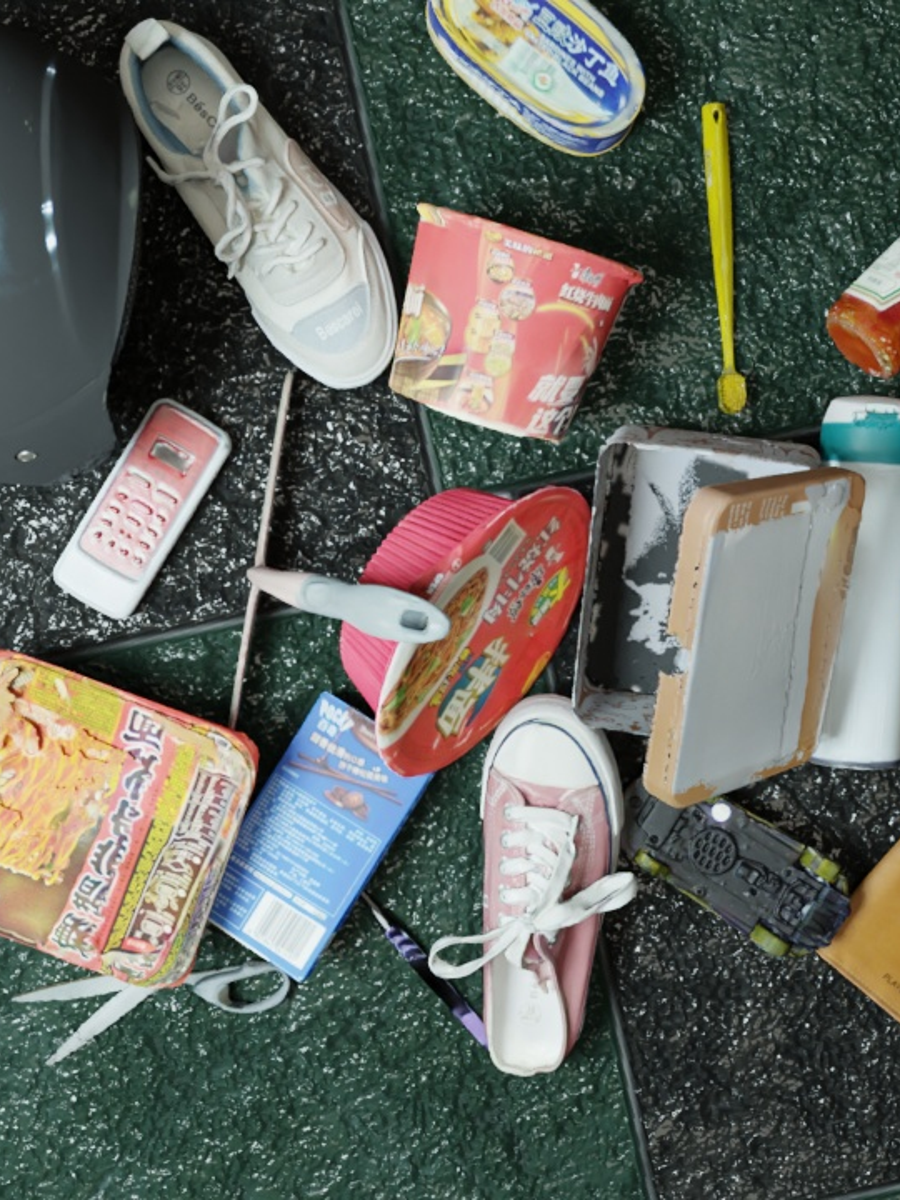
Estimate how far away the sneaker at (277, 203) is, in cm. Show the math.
Edges: (141, 21), (379, 373)
Physical size parallel to the image plane ≈ 24.9 cm
Apparent size = √((379 - 141)² + (373 - 21)²) = 425 px
Focal length ≈ 1530 px
Distance = focal length · physical size / apparent size = 1530 · 24.9 / 425 = 89.6 cm
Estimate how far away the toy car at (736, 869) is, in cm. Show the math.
Edges: (628, 795), (837, 930)
Physical size parallel to the image plane ≈ 15.7 cm
Apparent size = √((837 - 628)² + (930 - 795)²) = 249 px
Distance = focal length · physical size / apparent size = 1530 · 15.7 / 249 = 96.5 cm
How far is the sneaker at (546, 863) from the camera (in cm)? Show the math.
Edges: (589, 728), (495, 1067)
Physical size parallel to the image plane ≈ 21.3 cm
Apparent size = √((589 - 495)² + (1067 - 728)²) = 352 px
Distance = focal length · physical size / apparent size = 1530 · 21.3 / 352 = 92.6 cm
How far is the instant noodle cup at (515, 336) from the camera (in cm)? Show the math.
Edges: (416, 208), (641, 280)
Physical size parallel to the image plane ≈ 13.8 cm
Apparent size = √((641 - 416)² + (280 - 208)²) = 236 px
Distance = focal length · physical size / apparent size = 1530 · 13.8 / 236 = 89.5 cm
